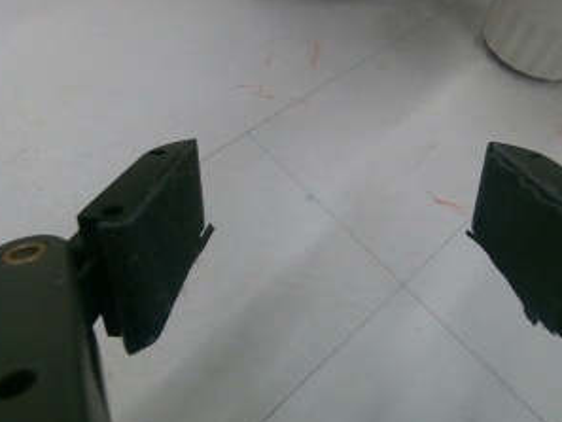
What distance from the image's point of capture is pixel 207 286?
0.486ft

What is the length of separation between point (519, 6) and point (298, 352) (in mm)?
177

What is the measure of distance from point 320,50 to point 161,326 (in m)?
0.168

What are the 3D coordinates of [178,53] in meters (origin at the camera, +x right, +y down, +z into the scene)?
(-0.050, -0.078, 0.207)

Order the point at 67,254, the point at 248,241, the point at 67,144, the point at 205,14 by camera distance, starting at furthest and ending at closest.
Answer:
1. the point at 205,14
2. the point at 67,144
3. the point at 248,241
4. the point at 67,254

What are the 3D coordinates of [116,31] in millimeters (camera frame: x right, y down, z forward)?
(-84, -92, 215)

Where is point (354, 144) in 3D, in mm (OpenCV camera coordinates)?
(33, -29, 180)

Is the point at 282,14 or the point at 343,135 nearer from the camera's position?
the point at 343,135

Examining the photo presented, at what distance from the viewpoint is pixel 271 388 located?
0.430ft

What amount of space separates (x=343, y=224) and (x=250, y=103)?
0.074 meters

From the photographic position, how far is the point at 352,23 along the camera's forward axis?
22.0 cm

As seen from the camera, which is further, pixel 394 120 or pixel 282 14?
pixel 282 14

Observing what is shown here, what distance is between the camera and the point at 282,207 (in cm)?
16.4

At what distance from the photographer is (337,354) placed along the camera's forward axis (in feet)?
0.445

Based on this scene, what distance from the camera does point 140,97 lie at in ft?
0.633

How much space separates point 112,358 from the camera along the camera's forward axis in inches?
5.37

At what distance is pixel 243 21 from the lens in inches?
8.66

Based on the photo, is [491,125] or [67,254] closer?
[67,254]

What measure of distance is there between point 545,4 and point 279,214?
0.476ft

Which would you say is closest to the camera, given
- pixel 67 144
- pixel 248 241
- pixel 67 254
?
pixel 67 254

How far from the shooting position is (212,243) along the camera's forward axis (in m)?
0.157

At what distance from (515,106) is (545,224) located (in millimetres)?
138

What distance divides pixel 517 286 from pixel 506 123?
124 millimetres
